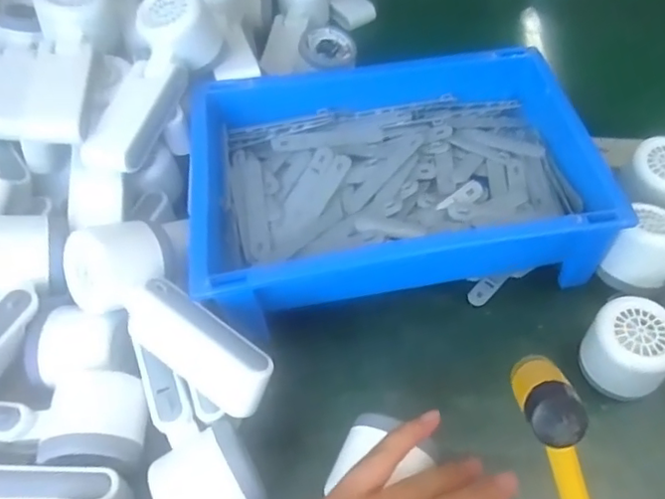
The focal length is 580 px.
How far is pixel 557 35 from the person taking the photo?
1420 mm

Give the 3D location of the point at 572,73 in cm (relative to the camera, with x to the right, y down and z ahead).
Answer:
(61.4, -45.3, 143.2)

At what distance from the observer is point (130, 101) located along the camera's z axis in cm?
47.4

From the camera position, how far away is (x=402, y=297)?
0.46 meters

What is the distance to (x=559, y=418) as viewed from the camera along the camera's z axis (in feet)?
0.75

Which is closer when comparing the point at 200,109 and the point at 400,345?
the point at 400,345

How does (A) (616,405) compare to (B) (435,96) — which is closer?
(A) (616,405)

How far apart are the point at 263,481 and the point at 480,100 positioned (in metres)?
0.37

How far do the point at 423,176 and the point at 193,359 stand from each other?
22.7cm

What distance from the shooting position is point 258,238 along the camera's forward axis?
0.45m

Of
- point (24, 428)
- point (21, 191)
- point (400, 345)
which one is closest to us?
point (24, 428)

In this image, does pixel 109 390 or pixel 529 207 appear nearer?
pixel 109 390

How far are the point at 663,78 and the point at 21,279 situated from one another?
129.6 centimetres

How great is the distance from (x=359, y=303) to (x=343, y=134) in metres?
0.15

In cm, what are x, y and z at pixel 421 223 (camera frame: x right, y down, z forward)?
(6.7, -2.0, 43.1)

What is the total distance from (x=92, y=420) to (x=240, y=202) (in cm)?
18.3

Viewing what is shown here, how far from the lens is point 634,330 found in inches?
14.55

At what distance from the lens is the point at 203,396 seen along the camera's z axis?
0.38m

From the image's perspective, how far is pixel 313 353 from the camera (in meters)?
0.44

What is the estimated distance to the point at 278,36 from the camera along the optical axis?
2.083 feet

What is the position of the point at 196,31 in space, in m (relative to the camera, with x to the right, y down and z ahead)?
(-0.109, -0.177, 0.482)

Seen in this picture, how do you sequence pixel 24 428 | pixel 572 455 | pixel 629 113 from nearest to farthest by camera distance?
pixel 572 455
pixel 24 428
pixel 629 113

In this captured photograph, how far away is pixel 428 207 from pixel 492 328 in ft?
0.35
